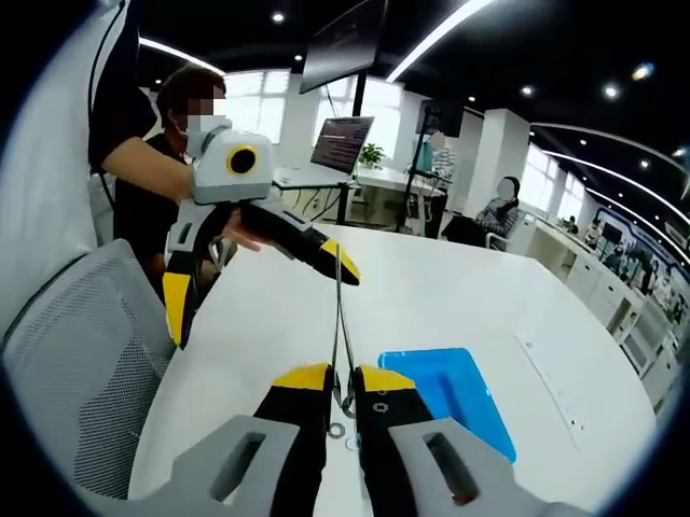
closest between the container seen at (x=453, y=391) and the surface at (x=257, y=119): the container seen at (x=453, y=391)
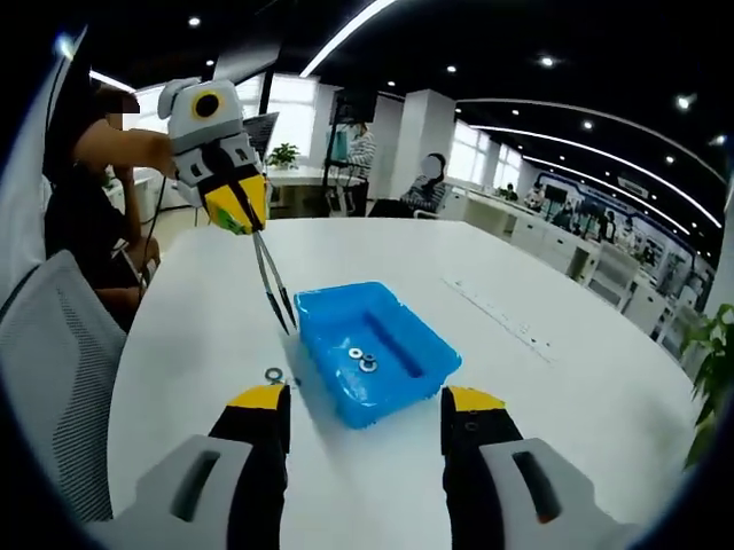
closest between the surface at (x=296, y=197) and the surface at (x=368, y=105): the surface at (x=368, y=105)
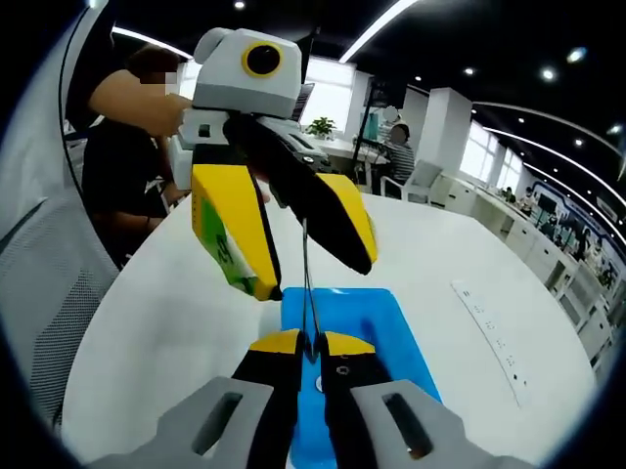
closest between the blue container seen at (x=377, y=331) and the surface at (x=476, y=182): the blue container seen at (x=377, y=331)
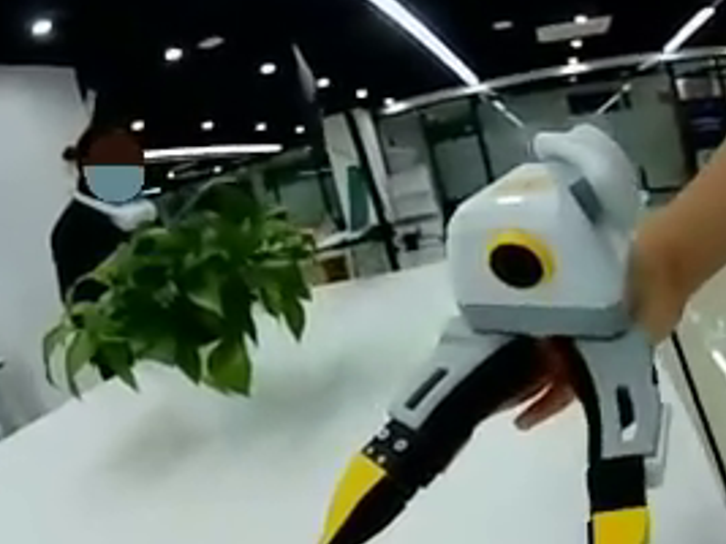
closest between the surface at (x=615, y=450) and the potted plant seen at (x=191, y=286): the surface at (x=615, y=450)
